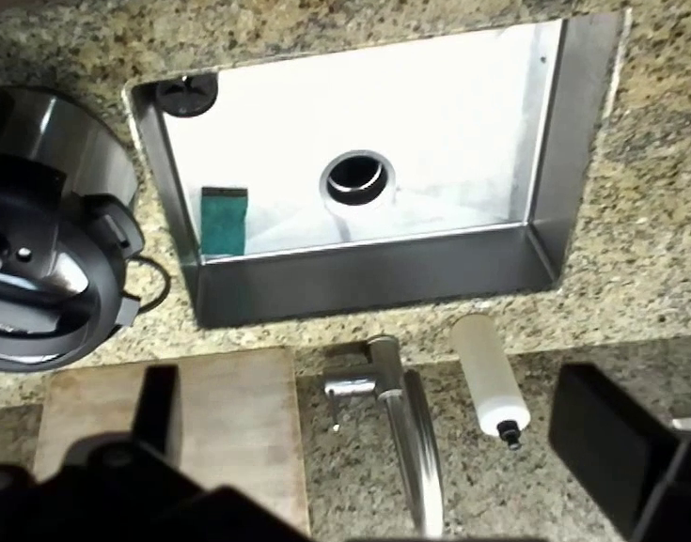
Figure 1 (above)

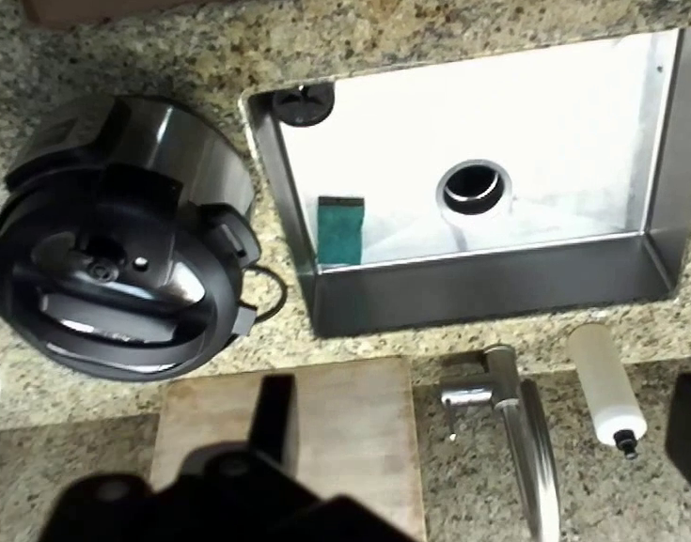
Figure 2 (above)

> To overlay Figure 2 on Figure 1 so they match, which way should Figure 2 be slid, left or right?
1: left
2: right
1
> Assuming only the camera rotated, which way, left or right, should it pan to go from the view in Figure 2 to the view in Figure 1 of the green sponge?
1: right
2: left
1
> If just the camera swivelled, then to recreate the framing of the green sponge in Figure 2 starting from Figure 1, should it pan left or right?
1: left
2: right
1
